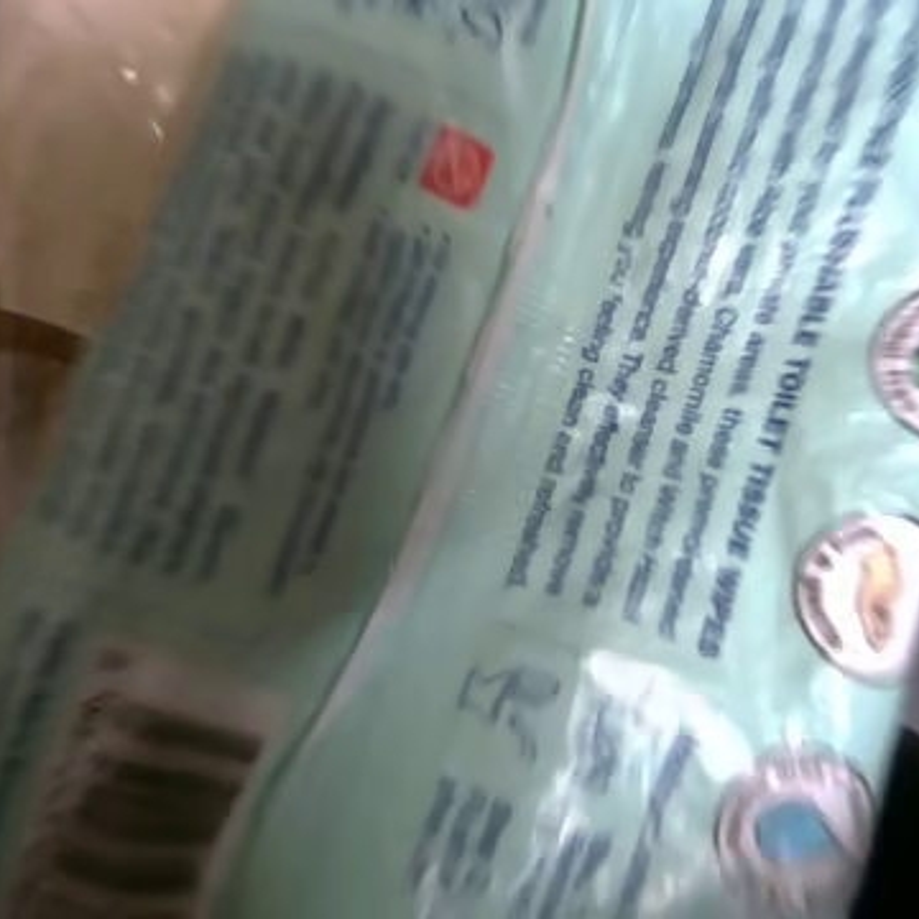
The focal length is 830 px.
To face the pale green wipes pack at (419, 511) head-on, the arm should shift in its camera frame up.
The distance between the lens and the pale green wipes pack at (419, 511) is 6 centimeters.
